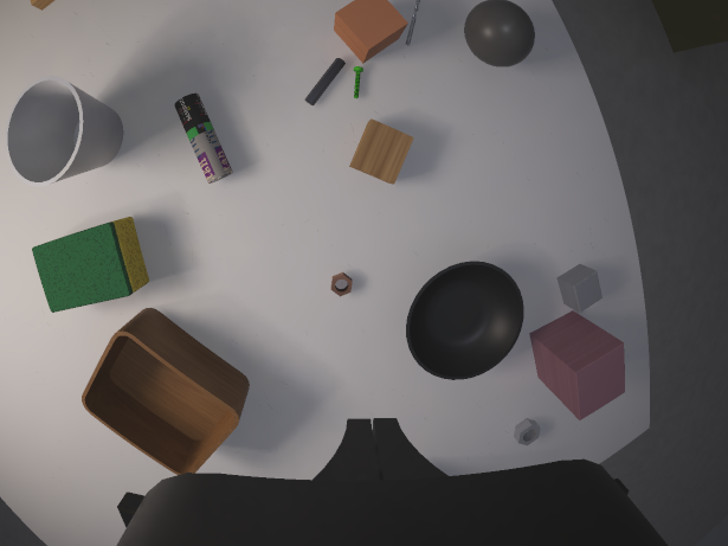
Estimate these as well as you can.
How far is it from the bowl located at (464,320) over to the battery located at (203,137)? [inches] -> 10.4
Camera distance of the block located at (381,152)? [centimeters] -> 27.3
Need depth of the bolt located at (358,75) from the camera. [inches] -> 10.7
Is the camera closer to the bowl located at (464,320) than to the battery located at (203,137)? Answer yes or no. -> no
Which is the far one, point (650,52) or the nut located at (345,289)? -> point (650,52)
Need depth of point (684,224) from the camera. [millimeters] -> 1227
